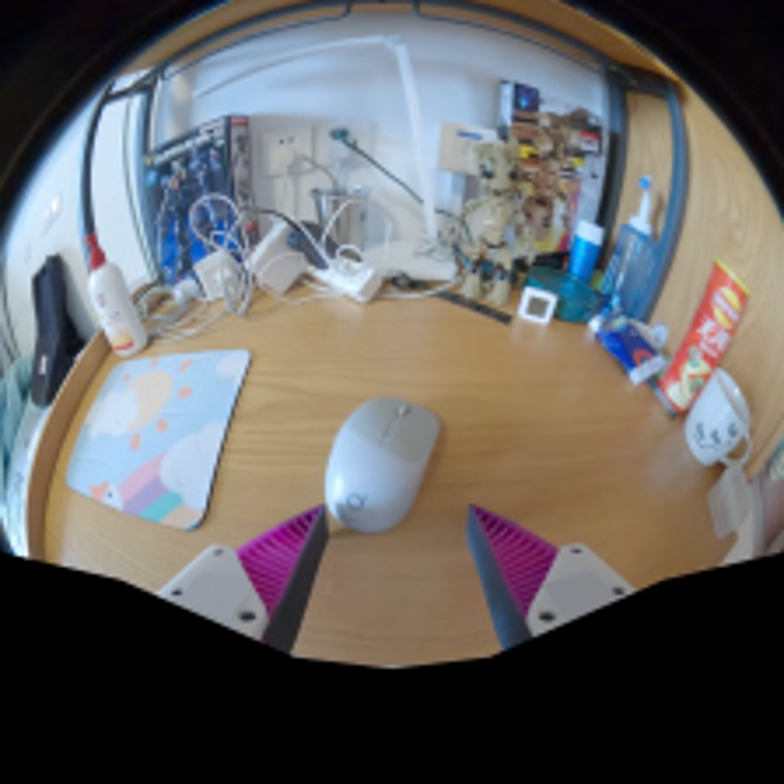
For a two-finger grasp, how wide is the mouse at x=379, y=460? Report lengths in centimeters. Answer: 6.1
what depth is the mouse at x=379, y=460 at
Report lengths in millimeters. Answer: 196
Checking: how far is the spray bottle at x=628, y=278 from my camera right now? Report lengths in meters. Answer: 0.351
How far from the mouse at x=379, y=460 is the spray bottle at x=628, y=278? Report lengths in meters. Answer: 0.471
